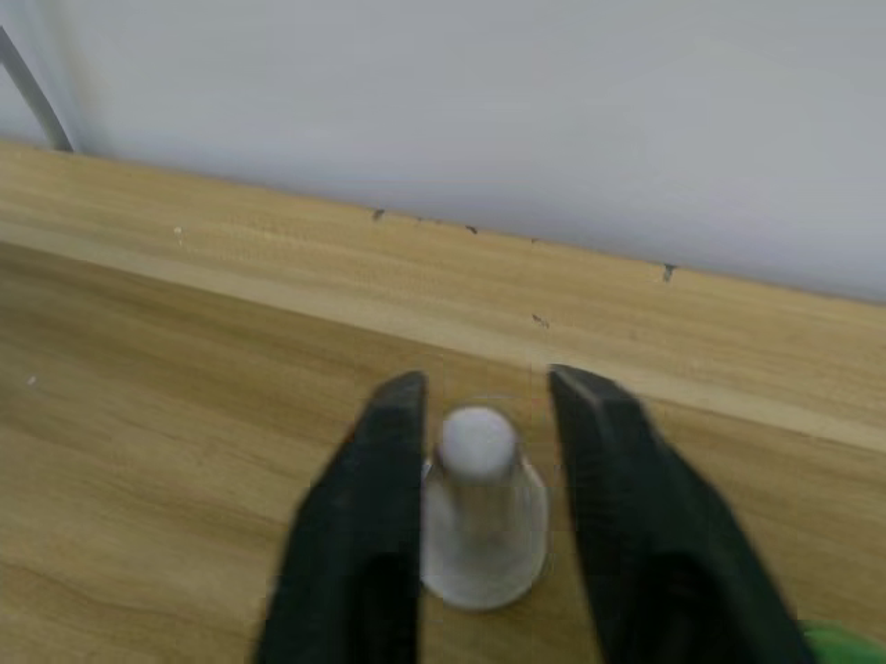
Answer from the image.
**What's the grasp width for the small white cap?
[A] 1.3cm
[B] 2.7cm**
A

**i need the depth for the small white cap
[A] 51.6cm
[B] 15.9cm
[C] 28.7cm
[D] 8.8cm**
D

